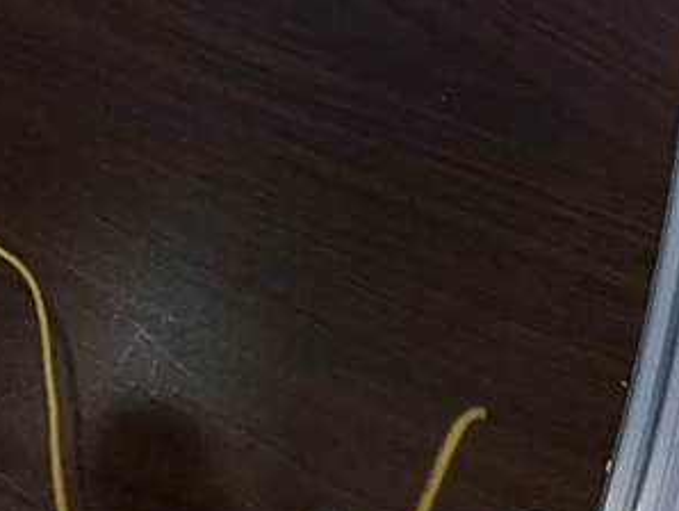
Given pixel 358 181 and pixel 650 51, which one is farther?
pixel 650 51

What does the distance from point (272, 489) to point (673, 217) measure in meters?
0.205

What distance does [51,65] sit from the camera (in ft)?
0.876

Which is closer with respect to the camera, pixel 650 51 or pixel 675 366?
pixel 675 366

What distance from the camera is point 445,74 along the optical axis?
0.307 m

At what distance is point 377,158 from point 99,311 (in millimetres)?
117

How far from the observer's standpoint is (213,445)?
257 millimetres

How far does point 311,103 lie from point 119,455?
146 mm

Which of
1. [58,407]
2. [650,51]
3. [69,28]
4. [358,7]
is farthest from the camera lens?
[650,51]

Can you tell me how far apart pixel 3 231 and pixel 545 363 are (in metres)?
0.206

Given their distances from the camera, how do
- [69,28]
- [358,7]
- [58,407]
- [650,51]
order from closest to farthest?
[58,407] < [69,28] < [358,7] < [650,51]

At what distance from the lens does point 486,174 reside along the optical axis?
303 mm

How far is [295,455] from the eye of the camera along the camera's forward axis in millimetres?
263

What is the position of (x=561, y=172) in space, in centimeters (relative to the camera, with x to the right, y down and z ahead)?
(9.2, -3.4, 31.1)

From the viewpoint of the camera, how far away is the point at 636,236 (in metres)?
0.315

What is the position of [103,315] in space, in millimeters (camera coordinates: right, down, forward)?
(-80, 22, 256)

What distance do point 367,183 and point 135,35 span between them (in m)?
0.105

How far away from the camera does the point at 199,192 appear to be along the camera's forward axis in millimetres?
273

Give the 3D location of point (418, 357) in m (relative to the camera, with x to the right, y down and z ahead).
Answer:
(0.028, 0.037, 0.281)

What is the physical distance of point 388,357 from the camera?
10.96 inches

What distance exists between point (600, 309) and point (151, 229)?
0.178m

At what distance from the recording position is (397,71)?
0.302 metres
